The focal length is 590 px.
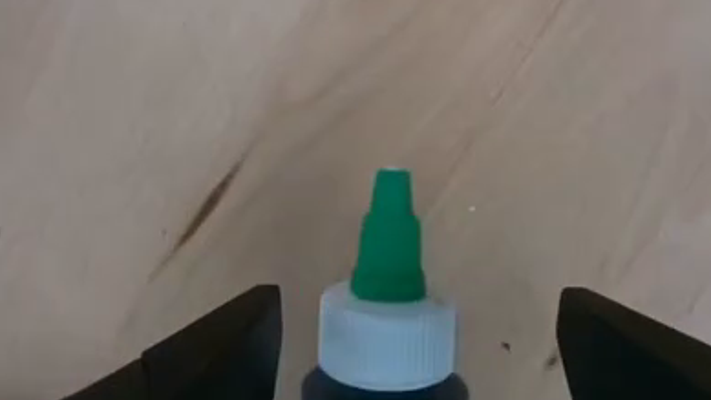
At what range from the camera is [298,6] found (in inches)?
5.06

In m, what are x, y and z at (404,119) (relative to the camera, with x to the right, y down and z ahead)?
(0.011, -0.018, 0.133)

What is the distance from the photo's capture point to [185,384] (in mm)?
67

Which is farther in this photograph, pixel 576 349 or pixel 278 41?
pixel 278 41

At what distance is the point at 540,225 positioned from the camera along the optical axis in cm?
13.7

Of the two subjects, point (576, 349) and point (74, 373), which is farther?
point (74, 373)

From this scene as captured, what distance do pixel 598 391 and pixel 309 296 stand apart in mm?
69

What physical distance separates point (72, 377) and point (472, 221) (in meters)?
0.101

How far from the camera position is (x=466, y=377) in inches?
5.58

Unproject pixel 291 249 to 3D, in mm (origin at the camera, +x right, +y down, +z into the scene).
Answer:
(-15, 11, 136)

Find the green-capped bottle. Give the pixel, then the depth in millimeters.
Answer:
(386, 369), 100 millimeters

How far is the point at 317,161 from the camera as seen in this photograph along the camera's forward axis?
134 millimetres

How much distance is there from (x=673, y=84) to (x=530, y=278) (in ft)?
0.179

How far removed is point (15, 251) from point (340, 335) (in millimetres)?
82

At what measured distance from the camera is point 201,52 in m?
0.130

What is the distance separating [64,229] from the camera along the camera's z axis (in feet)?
0.441

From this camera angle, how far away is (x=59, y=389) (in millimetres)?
140
